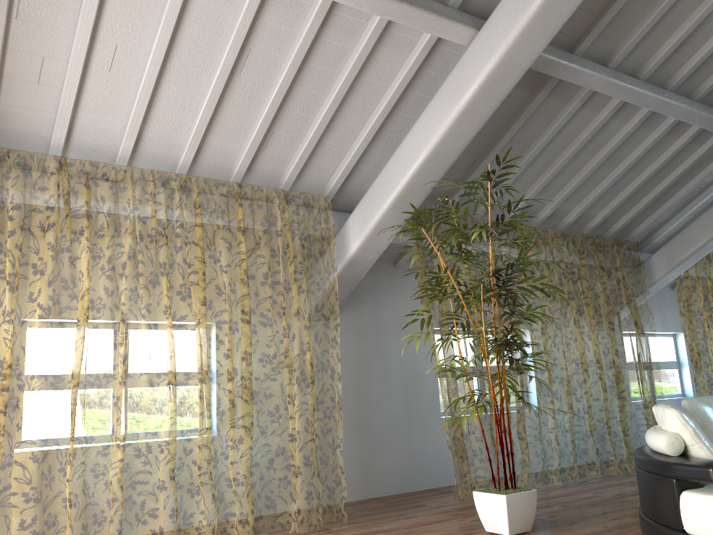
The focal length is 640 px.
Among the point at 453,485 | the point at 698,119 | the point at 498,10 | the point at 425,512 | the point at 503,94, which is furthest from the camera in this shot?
the point at 453,485

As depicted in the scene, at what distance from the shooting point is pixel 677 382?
9390 mm

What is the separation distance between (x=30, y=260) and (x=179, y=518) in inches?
198

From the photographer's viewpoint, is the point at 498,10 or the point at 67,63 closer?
the point at 67,63

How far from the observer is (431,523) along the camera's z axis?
15.3 feet

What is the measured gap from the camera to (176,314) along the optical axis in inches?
435

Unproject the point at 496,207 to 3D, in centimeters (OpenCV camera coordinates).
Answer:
(141, -60, 645)

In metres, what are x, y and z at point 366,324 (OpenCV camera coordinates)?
(0.10, 0.57, 6.35)

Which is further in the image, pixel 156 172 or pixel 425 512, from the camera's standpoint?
pixel 156 172

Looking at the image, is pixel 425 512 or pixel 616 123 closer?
pixel 425 512

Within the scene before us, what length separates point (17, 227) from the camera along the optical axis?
11.4m

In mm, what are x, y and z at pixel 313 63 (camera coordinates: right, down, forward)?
(-291, -1390, 4369)

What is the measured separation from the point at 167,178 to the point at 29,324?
11.2 feet

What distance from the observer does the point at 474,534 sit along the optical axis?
4.23m

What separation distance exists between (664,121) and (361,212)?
125 inches

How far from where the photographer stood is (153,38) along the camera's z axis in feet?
12.7

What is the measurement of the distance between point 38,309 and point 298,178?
24.0 feet

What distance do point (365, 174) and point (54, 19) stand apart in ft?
8.64

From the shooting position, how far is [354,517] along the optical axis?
199 inches

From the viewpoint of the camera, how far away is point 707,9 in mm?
4992

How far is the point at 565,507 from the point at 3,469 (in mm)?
9392

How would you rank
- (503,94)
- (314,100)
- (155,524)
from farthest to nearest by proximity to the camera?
(155,524), (314,100), (503,94)

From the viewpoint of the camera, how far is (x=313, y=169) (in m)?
5.21
